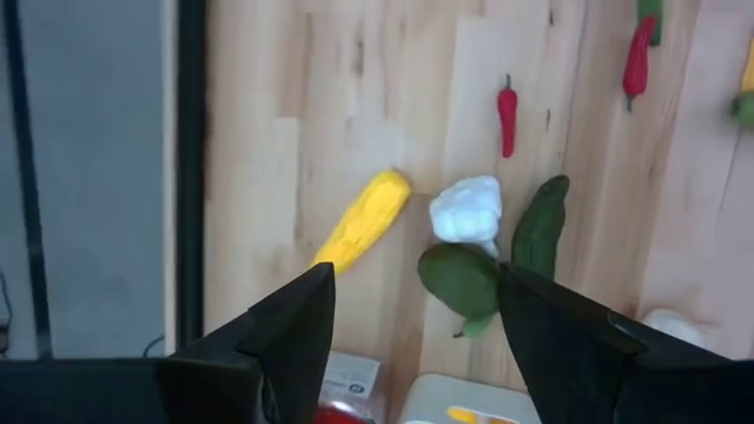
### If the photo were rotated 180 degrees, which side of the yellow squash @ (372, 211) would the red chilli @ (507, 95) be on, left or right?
Left

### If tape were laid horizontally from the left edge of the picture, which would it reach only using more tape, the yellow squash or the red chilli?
The red chilli

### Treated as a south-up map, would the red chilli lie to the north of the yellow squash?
No

